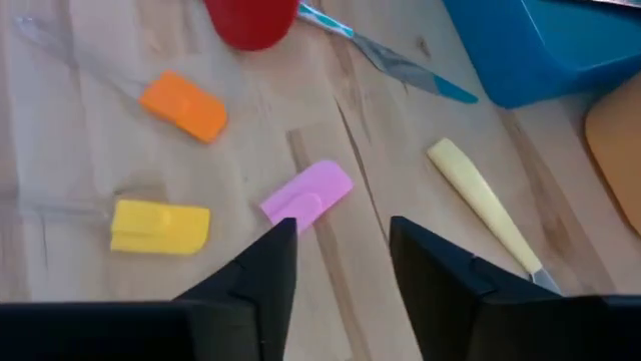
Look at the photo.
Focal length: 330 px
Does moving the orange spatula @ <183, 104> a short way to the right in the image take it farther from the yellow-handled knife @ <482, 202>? No.
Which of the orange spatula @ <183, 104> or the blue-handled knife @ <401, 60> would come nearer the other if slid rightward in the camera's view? The orange spatula.
